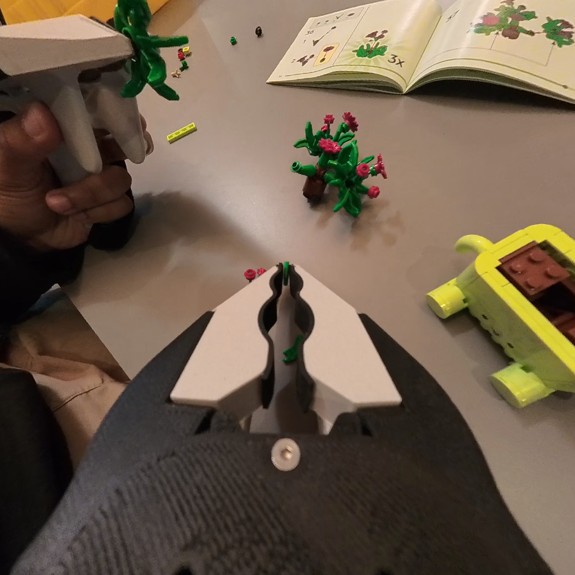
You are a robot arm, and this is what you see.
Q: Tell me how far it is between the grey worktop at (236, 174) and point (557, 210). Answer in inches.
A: approx 8.9 in
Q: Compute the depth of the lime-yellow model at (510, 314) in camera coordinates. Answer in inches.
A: Roughly 3.9 in.
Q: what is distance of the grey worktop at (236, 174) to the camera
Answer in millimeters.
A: Maybe 214 mm.
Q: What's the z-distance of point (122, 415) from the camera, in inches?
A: Its depth is about 2.4 in.
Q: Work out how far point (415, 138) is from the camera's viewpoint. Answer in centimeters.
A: Point (415, 138) sits about 18.5 cm away.
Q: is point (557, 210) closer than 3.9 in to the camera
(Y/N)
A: N.
